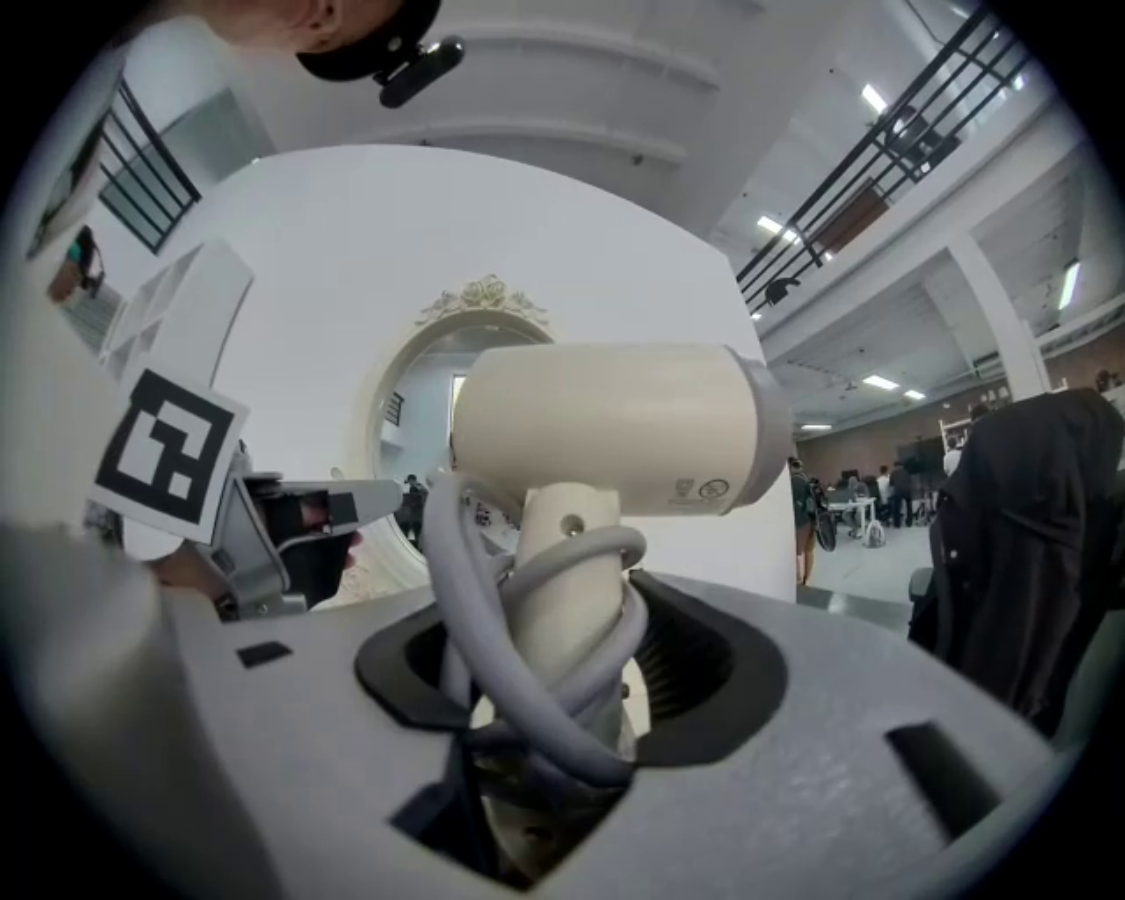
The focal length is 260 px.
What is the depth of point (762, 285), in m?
2.561
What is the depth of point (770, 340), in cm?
233.2
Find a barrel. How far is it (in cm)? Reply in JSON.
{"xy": [607, 429], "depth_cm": 9.2}
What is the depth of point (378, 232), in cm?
56.4
